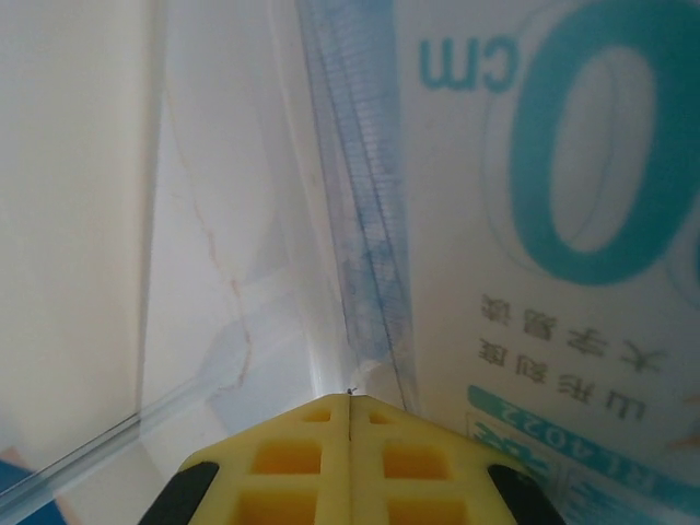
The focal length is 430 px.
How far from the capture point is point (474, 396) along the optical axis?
67mm

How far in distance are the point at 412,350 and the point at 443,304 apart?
0.048 ft

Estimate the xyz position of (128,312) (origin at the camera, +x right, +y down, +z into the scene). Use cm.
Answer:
(-15.9, 3.7, 31.0)

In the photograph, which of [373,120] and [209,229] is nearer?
[373,120]

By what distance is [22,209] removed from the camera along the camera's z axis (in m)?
0.164

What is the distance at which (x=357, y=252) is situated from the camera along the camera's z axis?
0.078 meters

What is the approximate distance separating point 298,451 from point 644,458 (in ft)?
0.161

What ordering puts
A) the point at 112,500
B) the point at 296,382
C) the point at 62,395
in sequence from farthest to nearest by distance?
the point at 112,500, the point at 62,395, the point at 296,382

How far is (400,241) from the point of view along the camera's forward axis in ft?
0.215

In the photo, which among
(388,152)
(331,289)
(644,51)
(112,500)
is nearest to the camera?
(644,51)

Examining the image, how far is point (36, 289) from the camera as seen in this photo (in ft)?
0.707

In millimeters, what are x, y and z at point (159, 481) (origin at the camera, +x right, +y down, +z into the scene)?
(-303, 357, 686)

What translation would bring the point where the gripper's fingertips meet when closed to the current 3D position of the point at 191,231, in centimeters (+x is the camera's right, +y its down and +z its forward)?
(-5.3, -4.4, 4.8)

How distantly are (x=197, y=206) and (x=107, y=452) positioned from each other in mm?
704

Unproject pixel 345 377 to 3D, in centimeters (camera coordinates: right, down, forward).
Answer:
(0.0, 2.8, 10.1)

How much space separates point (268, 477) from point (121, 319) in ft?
0.978

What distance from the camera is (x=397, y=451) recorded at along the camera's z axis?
0.232 feet

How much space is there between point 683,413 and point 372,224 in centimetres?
4.6

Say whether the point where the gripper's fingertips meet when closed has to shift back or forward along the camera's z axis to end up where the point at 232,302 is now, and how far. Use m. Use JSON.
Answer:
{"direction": "forward", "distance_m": 0.047}

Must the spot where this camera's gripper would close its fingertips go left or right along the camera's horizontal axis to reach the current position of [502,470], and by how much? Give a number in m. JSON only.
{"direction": "right", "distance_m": 0.021}

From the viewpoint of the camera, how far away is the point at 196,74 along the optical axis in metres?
0.102

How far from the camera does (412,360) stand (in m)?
0.076

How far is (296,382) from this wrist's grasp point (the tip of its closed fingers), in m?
0.037

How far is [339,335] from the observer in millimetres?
96

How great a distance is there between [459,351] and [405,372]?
0.056 feet

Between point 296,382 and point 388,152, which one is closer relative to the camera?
point 388,152

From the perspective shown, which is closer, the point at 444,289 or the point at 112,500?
the point at 444,289
